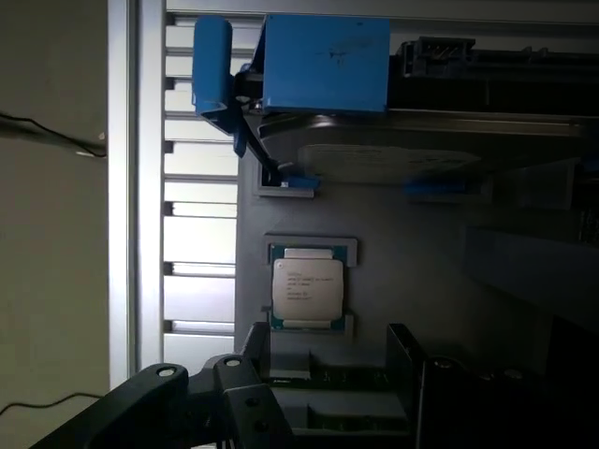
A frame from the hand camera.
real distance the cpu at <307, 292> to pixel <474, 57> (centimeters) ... 15.9
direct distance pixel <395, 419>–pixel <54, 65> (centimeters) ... 122.7
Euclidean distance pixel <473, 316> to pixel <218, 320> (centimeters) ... 16.2
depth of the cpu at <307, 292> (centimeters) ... 21.5
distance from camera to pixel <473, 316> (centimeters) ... 22.9
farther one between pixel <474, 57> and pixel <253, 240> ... pixel <253, 240>
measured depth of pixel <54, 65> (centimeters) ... 101.6
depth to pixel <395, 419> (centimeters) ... 23.3
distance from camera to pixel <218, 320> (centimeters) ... 24.0
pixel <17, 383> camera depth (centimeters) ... 108.7
